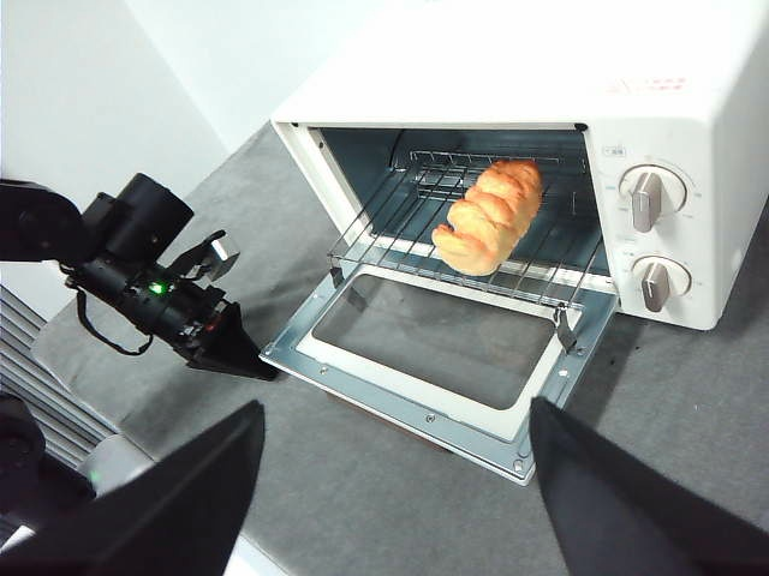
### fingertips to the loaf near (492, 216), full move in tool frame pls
right 7.4 cm, down 2.7 cm, forward 29.9 cm

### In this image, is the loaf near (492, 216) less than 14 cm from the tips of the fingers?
nope

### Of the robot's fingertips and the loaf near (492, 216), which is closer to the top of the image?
the loaf near (492, 216)

